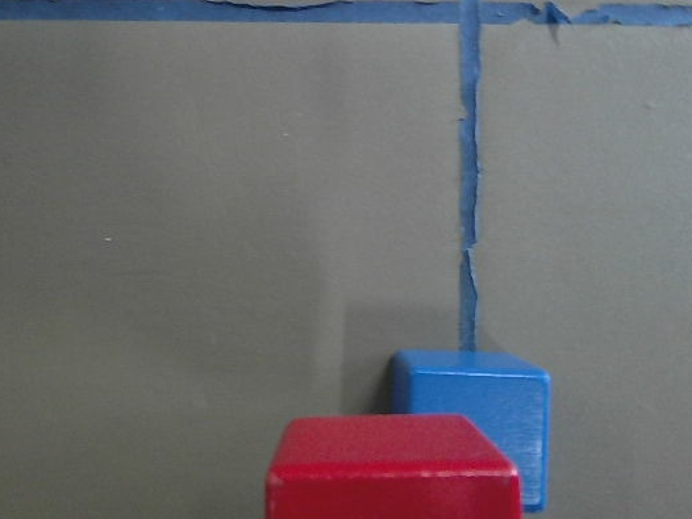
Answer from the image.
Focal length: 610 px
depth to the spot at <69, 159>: 0.260 m
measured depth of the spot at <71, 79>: 0.260 m
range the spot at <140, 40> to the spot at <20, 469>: 0.190 m
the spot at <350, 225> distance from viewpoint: 0.265 m
